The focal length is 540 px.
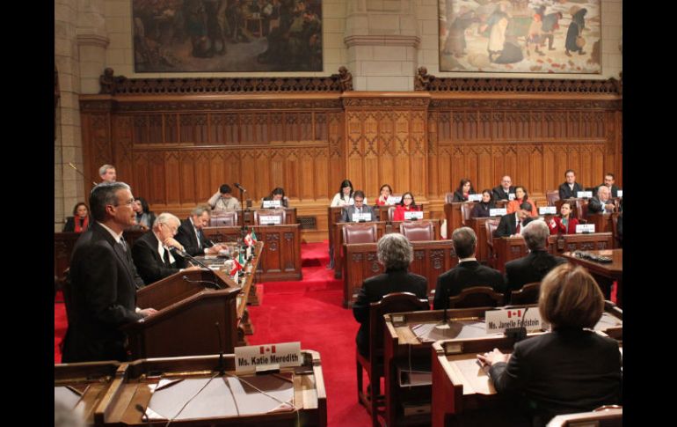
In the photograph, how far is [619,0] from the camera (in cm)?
1260

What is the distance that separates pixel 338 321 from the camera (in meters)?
6.21

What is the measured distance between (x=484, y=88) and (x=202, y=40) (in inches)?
242

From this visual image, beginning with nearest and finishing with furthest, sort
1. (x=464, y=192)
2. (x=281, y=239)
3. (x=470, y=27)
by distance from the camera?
(x=281, y=239)
(x=464, y=192)
(x=470, y=27)

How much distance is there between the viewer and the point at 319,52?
38.1ft

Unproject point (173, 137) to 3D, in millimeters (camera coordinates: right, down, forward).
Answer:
(-3445, -1580, 11281)

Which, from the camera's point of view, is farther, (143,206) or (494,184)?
(494,184)

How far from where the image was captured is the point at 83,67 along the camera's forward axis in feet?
35.7

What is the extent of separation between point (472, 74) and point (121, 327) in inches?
422

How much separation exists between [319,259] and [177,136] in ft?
14.3

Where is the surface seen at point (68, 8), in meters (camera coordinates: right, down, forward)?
(-5.22, -3.95, 10.41)

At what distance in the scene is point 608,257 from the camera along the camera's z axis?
5.89 meters

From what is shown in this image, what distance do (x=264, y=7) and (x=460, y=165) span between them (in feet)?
17.9

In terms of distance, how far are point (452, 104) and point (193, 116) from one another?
5.56 m

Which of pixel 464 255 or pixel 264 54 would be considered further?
pixel 264 54

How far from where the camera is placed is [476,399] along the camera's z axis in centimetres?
226

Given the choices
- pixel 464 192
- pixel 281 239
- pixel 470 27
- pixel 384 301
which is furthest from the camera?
pixel 470 27

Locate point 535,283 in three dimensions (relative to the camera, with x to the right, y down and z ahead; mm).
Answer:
(1380, 492, 3773)

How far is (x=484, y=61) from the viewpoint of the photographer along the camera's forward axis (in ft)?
39.9

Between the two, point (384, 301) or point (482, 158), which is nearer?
point (384, 301)

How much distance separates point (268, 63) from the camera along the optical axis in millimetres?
11484

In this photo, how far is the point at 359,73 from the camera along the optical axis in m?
11.2

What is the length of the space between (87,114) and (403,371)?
9.72 meters
